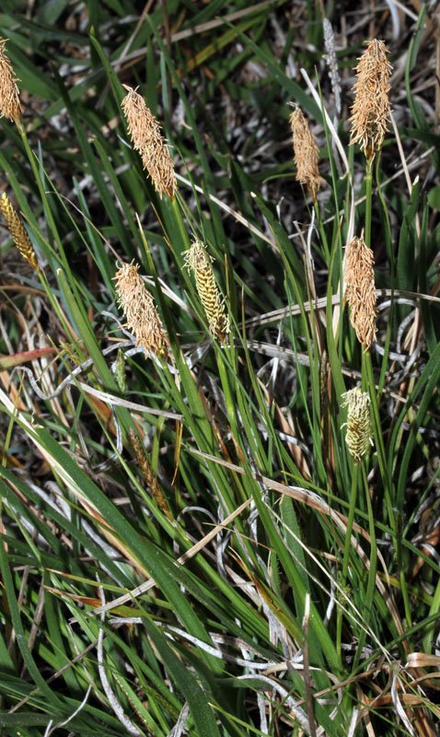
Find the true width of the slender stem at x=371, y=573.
1mm
